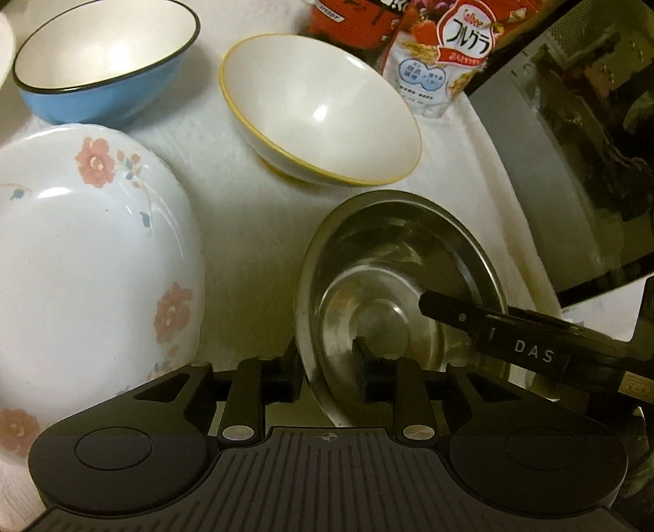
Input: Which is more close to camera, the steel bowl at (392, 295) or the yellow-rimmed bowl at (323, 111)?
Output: The steel bowl.
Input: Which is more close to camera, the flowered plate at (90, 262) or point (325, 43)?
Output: The flowered plate at (90, 262).
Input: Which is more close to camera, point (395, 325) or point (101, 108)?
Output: Point (101, 108).
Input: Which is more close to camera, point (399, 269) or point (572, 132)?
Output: Point (399, 269).
